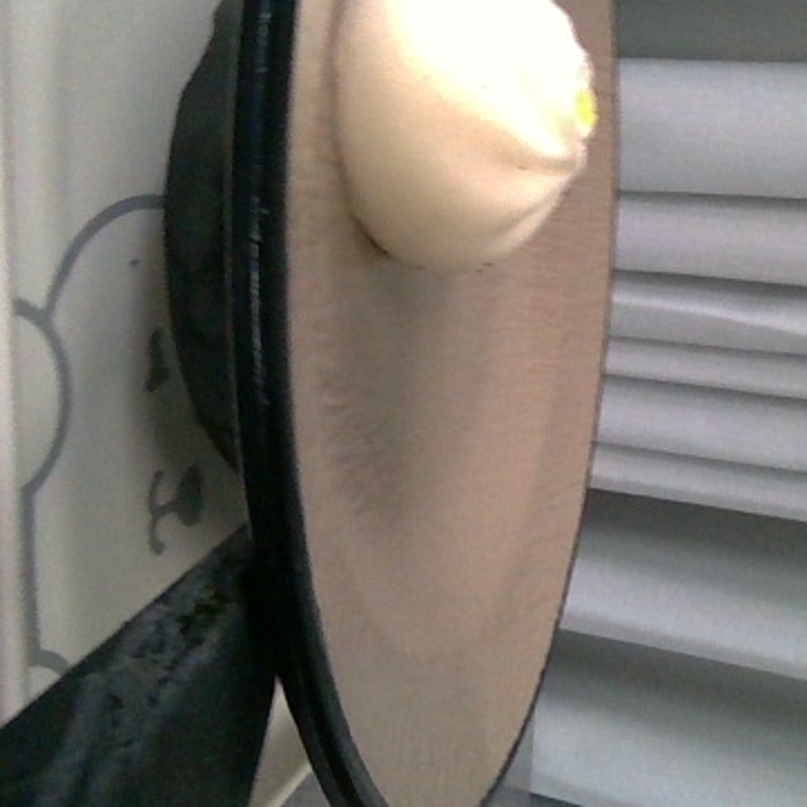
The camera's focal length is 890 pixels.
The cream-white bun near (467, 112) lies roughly seven centimetres from the fingertips.
